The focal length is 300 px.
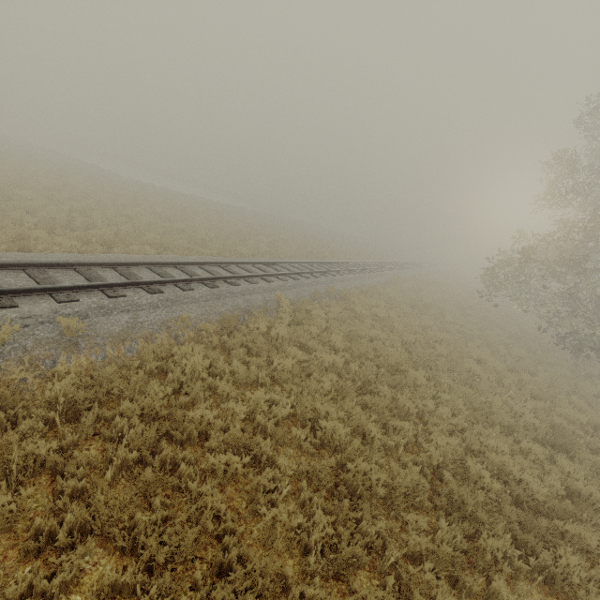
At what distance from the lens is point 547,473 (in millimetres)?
7164

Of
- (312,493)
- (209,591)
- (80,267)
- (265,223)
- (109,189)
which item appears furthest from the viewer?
(265,223)

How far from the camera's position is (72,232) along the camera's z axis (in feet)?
39.5

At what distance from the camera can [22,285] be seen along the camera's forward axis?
6.89 meters

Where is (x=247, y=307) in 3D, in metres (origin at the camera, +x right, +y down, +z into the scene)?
(-1.78, 0.24, 10.27)

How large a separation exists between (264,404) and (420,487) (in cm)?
321

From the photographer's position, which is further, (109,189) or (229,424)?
(109,189)

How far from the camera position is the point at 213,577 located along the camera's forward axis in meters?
3.56

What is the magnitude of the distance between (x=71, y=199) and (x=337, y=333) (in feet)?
56.5

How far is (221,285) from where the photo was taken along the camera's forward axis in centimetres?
1091

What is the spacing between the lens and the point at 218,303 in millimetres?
9727

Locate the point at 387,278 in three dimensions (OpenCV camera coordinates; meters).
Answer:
(7.38, -1.78, 25.25)

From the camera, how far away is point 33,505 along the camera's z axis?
12.1 ft

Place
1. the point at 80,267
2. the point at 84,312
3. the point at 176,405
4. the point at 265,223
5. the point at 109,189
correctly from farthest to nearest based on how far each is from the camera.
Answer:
the point at 265,223, the point at 109,189, the point at 80,267, the point at 84,312, the point at 176,405

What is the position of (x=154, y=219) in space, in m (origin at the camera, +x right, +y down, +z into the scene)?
(-9.33, -5.13, 19.20)

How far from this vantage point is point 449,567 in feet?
13.8

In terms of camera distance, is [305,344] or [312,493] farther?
[305,344]

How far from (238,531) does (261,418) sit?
2.13 m

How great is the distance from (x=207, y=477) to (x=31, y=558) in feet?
6.35

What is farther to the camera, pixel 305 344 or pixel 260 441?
pixel 305 344

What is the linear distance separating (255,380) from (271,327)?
334cm

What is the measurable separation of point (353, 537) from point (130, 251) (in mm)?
12375

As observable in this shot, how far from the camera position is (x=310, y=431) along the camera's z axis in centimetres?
634
